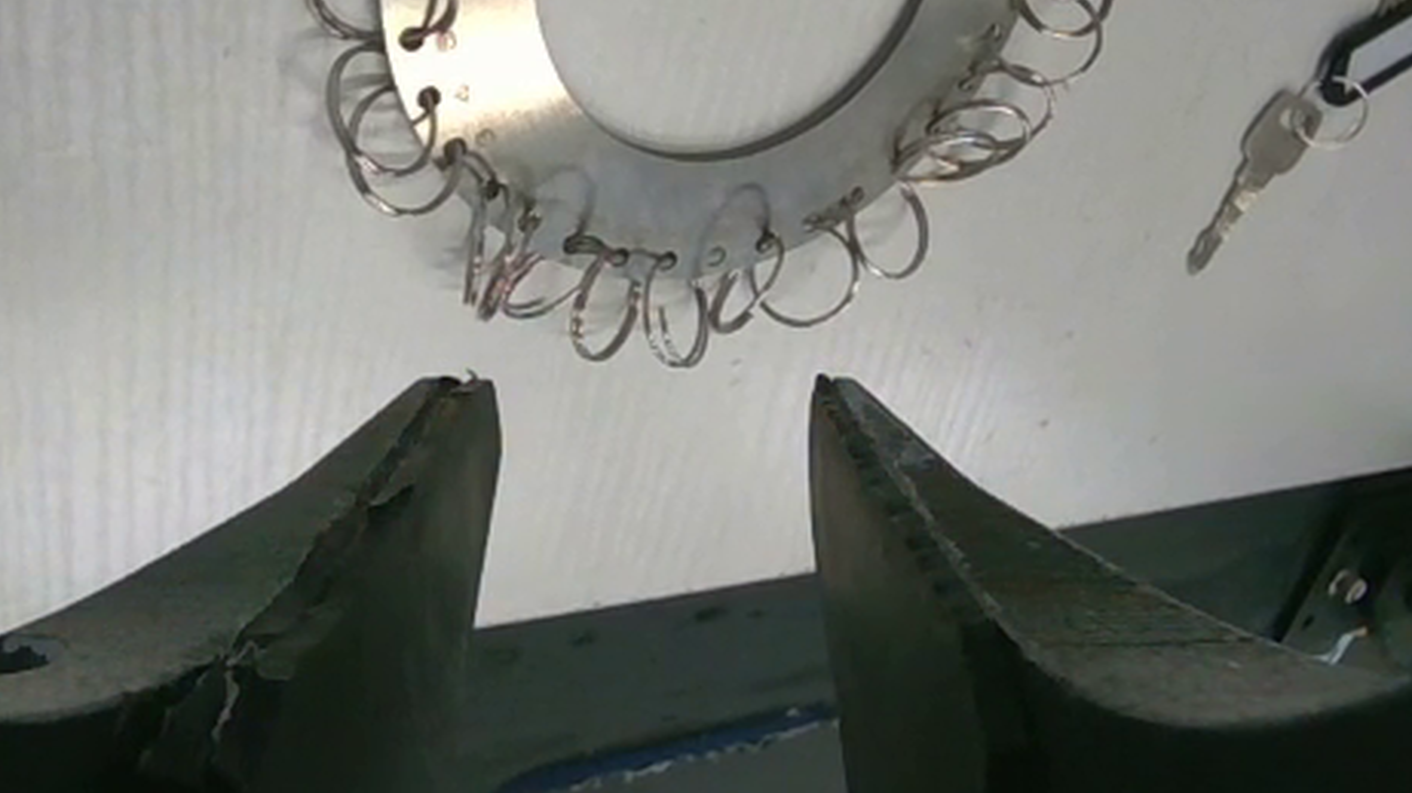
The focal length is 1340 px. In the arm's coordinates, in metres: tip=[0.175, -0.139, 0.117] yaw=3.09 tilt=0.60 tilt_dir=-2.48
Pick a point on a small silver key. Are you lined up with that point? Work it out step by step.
Small silver key: at (1284, 127)
Spot straight below the gripper: (414, 144)
Gap right in the image ≈ 0.205 m
Gap up in the image ≈ -0.035 m
Image right, in the arm's axes = (cos(yaw), sin(yaw)) = (cos(3.09), sin(3.09)) = (-0.999, 0.052)
Image up, in the arm's axes = (-sin(yaw), cos(yaw)) = (-0.052, -0.999)
Move = gap right * image right + gap up * image up = 0.205 * (-0.999, 0.052) + (-0.035) * (-0.052, -0.999) = (-0.203, 0.046) m
New position = tip + move = (0.175, -0.139) + (-0.203, 0.046) = (-0.028, -0.093) m
Length of the move = sqrt((-0.203)^2 + 0.046^2) = 0.208 m
Lined up (within 0.02 m)? 0.208 >= 0.02, so no
